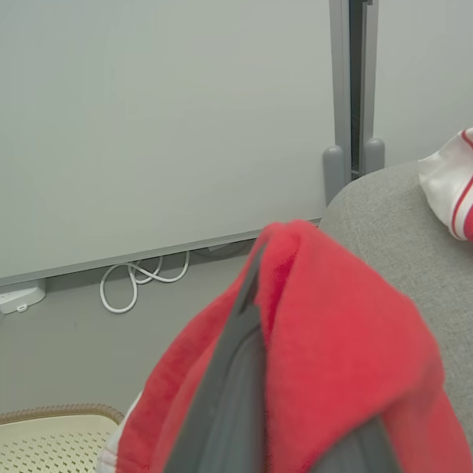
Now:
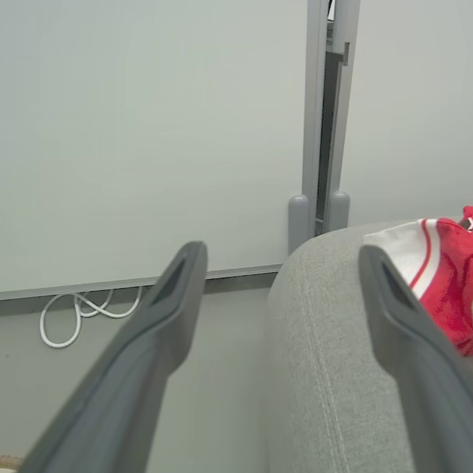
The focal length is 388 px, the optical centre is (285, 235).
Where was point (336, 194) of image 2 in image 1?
[370, 141]
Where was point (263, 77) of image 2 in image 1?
[288, 28]
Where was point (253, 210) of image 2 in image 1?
[288, 166]
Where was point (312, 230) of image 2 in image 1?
[349, 180]
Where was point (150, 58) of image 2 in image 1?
[176, 22]
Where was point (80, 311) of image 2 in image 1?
[135, 278]
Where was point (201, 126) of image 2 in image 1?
[231, 86]
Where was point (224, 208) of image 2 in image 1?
[260, 167]
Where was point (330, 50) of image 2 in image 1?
out of view
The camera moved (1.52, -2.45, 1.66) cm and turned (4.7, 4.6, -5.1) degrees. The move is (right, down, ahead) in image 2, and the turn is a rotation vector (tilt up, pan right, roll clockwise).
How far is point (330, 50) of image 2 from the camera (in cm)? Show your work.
Same point in image 1: out of view, so can't triangulate
Estimated depth ≈ 59.1 cm
